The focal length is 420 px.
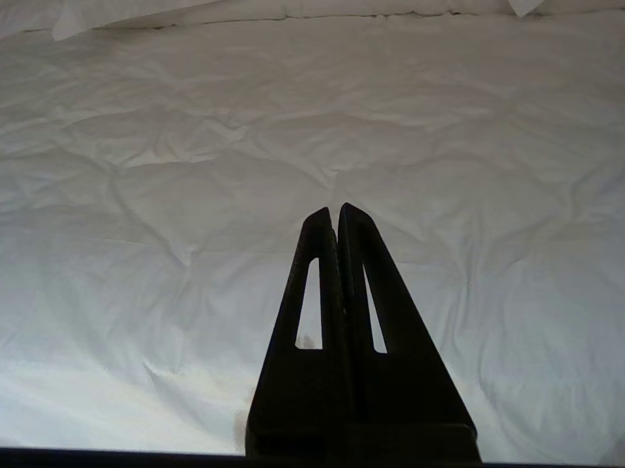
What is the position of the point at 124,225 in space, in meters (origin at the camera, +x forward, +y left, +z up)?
(0.503, 0.228, 0.011)

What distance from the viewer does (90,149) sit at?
63.0 centimetres

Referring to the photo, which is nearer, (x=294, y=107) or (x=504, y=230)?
(x=504, y=230)

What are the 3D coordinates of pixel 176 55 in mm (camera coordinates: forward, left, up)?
(907, 296, 388)

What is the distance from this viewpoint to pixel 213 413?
1.296 feet

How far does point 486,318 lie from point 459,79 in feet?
1.853

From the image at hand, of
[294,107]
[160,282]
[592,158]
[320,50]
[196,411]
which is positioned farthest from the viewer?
[320,50]

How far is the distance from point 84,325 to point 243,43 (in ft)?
2.500

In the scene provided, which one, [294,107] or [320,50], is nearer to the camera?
[294,107]

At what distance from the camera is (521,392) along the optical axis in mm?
388

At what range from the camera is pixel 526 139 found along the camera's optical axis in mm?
647

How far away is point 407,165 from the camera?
0.598m

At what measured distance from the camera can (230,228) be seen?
0.498 metres

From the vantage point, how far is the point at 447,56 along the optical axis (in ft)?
2.957

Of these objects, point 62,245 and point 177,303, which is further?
point 62,245

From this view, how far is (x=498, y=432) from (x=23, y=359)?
1.513 feet

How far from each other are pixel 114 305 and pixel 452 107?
612 mm

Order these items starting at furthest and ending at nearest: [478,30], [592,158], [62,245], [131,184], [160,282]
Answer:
[478,30] → [592,158] → [131,184] → [62,245] → [160,282]

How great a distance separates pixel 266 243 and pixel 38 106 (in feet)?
1.829

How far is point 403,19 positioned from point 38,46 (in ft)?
2.860

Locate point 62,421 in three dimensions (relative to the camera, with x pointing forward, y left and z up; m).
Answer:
(0.419, 0.257, -0.193)

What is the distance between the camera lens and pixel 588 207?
1.725ft

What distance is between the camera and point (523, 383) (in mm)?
389
